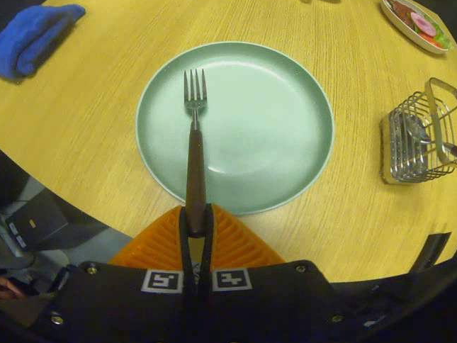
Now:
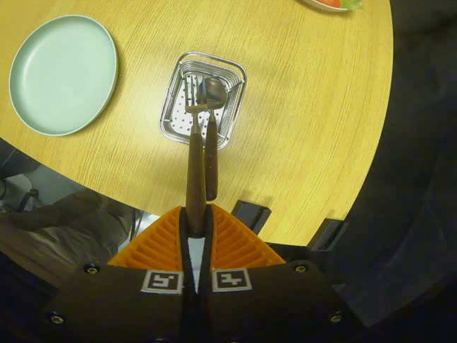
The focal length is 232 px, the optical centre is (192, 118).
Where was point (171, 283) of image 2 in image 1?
on the gripper
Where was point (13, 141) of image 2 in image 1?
[126, 222]
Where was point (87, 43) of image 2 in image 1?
[270, 76]
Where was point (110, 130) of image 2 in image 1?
[328, 194]
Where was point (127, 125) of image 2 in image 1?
[349, 183]
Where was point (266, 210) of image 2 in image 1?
[449, 236]
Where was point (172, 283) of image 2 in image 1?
on the gripper
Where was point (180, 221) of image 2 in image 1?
on the gripper
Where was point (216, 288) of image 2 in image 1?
on the gripper
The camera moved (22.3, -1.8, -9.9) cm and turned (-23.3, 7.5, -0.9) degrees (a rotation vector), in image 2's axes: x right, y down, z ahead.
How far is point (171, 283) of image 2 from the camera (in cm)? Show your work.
Same point in image 1: it moves with the camera, so can't triangulate
Estimated depth ≈ 6.0 cm
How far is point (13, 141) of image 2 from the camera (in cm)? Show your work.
Same point in image 1: (126, 222)
Lens distortion: too large to triangulate
Estimated depth ≈ 31.9 cm
